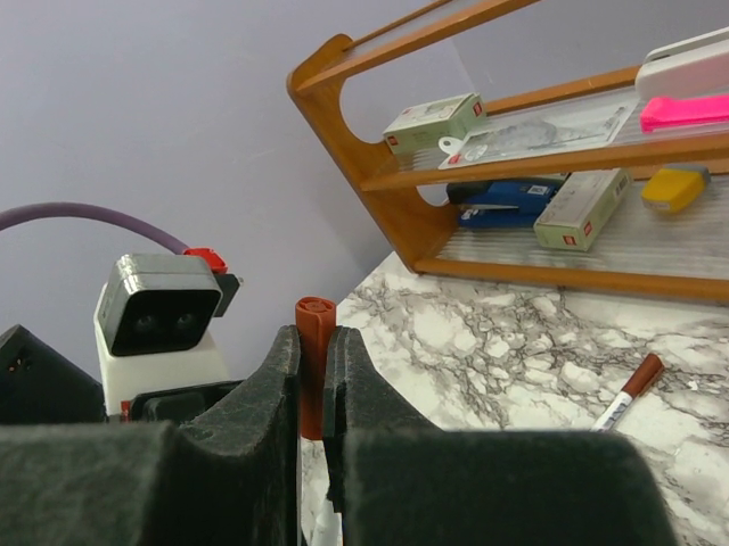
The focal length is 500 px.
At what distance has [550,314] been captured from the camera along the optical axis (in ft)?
1.654

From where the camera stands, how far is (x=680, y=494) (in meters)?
0.328

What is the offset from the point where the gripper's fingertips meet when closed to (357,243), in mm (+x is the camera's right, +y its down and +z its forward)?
(0, -65, 641)

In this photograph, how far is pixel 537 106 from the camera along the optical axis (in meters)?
0.516

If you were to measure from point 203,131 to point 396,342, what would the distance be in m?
0.369

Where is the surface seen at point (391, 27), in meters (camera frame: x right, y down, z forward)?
(0.027, -0.252, 0.509)

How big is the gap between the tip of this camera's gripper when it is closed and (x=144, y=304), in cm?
8.9

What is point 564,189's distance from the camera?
0.564 metres

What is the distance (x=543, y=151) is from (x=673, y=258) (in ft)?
0.546

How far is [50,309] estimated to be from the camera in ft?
1.922

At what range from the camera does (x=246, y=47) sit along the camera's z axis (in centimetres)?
64.4

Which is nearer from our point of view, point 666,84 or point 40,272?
point 666,84

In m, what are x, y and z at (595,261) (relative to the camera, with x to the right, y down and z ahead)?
(0.237, -0.012, 0.517)

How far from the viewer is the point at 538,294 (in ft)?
1.754

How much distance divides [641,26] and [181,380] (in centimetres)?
62.5

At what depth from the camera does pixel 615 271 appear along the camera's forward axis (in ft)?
1.550

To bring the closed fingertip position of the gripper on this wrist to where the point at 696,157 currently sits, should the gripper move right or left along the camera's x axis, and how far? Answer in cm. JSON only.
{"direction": "right", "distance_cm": 22.8}

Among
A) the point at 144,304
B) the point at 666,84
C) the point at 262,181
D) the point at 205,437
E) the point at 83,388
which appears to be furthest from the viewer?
the point at 262,181

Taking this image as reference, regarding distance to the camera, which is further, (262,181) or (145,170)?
(262,181)

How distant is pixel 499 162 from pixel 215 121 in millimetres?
382

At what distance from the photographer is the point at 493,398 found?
18.32 inches

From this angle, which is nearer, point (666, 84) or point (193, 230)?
point (666, 84)

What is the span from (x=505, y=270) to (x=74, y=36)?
0.556 meters

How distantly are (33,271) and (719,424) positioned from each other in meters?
0.686

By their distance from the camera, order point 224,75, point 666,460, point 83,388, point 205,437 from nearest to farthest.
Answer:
point 205,437
point 83,388
point 666,460
point 224,75

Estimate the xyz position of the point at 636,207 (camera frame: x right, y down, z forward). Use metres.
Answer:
(0.290, -0.070, 0.537)

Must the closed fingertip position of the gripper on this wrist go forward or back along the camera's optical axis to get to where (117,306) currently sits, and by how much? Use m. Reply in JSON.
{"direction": "forward", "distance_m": 0.045}
